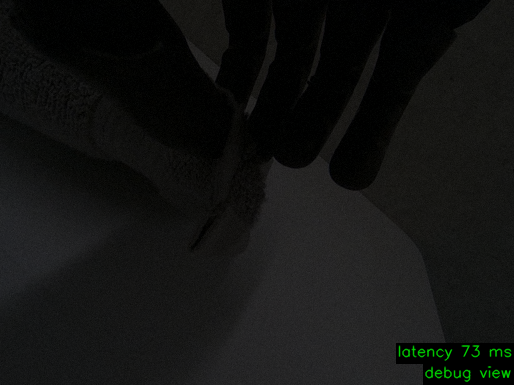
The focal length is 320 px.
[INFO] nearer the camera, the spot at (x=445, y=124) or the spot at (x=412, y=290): The spot at (x=412, y=290).
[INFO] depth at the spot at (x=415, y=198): 607 mm.
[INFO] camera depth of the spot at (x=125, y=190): 233 mm.
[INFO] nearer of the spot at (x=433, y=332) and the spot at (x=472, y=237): The spot at (x=433, y=332).
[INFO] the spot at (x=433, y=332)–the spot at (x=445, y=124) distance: 349 mm.
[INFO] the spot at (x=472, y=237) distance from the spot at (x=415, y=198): 126 mm.
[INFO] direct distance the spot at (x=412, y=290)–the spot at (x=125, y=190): 406 mm.
